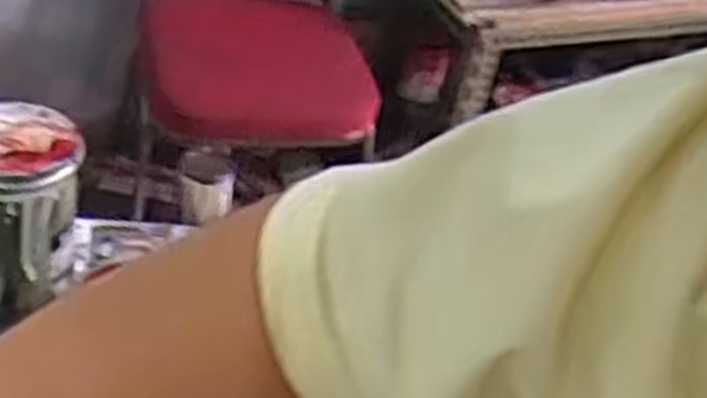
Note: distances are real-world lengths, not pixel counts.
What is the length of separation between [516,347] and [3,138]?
0.602 metres

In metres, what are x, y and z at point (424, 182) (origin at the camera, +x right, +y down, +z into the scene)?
(0.021, -0.005, 0.333)

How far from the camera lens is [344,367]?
321 millimetres

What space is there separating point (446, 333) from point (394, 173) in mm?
59

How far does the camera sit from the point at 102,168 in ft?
8.477

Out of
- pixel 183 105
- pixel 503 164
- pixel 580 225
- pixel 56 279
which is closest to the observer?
pixel 580 225

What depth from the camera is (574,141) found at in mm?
307

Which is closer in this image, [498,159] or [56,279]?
[498,159]

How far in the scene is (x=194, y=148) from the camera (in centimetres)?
206.1

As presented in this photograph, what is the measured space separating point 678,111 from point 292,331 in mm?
121

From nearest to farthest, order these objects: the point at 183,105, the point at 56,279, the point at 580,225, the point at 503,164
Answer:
the point at 580,225 → the point at 503,164 → the point at 56,279 → the point at 183,105

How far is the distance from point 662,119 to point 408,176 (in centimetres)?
7.7

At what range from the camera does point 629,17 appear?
2316mm

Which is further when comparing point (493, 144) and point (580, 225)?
point (493, 144)

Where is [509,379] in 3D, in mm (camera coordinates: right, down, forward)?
(40, 47, 294)

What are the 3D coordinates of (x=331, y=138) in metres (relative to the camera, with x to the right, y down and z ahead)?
(-0.041, -0.109, 2.000)

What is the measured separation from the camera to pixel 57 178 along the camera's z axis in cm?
79.6

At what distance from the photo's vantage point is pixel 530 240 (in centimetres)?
28.7

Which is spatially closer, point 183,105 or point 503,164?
point 503,164

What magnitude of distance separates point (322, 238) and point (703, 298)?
108mm

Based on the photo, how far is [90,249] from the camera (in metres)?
0.965

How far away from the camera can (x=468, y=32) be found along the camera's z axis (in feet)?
7.029

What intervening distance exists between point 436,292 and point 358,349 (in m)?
0.030
